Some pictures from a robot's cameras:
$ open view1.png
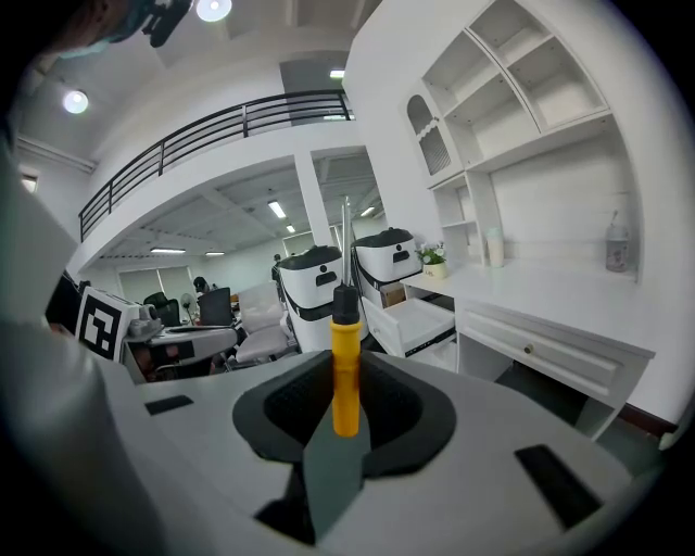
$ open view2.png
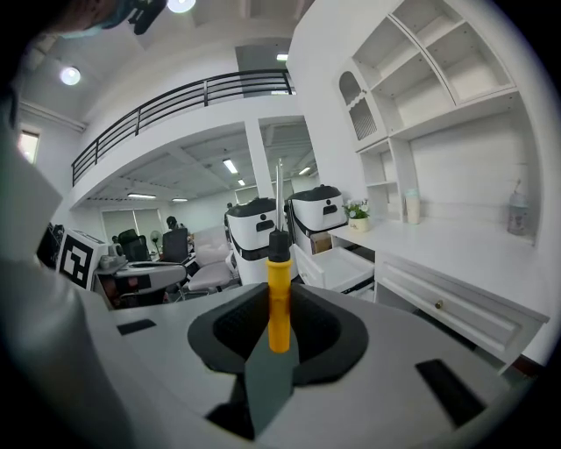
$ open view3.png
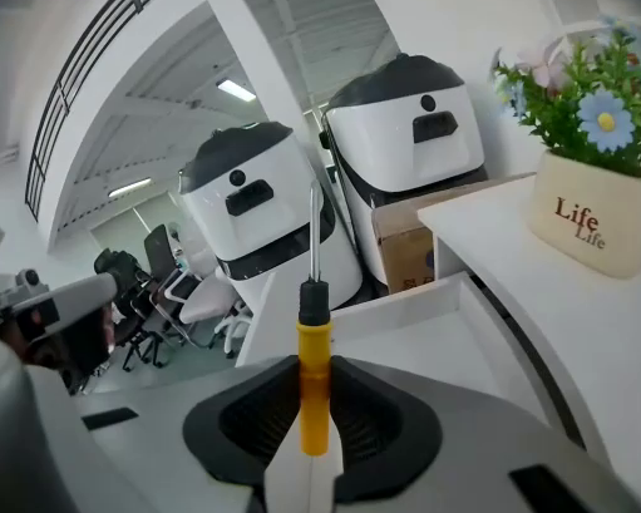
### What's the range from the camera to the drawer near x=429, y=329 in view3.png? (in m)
0.29

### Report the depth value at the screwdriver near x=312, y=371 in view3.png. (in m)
0.09

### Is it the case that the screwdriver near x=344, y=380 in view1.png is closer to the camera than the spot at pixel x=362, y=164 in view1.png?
yes

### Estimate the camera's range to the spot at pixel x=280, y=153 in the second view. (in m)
3.91

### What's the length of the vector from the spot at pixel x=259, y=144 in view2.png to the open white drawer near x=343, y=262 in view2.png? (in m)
1.85

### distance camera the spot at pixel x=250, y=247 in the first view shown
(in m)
3.97

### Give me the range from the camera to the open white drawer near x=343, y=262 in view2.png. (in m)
0.75

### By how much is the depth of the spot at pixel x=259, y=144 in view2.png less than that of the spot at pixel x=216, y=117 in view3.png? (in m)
1.22

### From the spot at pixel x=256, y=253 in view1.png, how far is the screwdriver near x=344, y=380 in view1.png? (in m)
4.67

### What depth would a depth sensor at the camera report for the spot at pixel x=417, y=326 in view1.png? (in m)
0.69

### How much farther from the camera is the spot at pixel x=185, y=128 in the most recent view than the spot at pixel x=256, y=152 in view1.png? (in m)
1.12

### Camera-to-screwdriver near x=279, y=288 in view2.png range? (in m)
0.09

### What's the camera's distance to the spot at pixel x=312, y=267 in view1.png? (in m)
1.14

